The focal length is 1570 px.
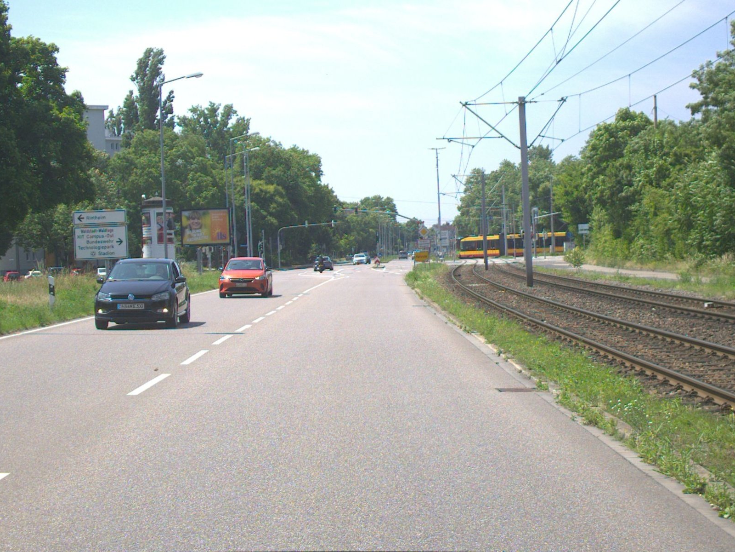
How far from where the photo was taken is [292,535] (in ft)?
28.2

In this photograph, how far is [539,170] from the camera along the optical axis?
61563 mm

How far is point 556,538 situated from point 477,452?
3.69 metres

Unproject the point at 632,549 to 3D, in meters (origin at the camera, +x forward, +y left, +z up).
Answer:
(8.26, -1.39, -1.42)

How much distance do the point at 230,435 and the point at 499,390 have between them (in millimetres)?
5221

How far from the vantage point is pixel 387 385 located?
18344 mm

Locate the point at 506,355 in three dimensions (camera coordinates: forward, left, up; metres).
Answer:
(23.59, -2.08, -1.17)

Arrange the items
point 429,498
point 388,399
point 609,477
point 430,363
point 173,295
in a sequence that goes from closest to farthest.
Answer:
1. point 429,498
2. point 609,477
3. point 388,399
4. point 430,363
5. point 173,295

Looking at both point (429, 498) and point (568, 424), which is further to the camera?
point (568, 424)

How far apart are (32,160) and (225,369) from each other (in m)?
53.6

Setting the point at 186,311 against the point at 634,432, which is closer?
the point at 634,432

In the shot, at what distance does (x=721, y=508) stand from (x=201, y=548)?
10.3ft

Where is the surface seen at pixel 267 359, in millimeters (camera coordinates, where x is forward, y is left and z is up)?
(22583, 1433, -1195)

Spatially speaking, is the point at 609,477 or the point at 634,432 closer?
the point at 609,477

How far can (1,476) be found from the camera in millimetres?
10810

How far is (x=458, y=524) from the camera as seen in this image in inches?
353

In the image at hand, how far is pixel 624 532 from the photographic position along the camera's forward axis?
871 centimetres

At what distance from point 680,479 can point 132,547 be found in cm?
397

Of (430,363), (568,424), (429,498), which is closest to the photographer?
(429,498)

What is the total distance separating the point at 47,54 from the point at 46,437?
6410 centimetres

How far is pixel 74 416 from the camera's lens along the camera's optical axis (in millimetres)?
14958

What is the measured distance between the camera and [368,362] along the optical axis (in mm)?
22075

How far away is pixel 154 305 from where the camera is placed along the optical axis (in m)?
32.7
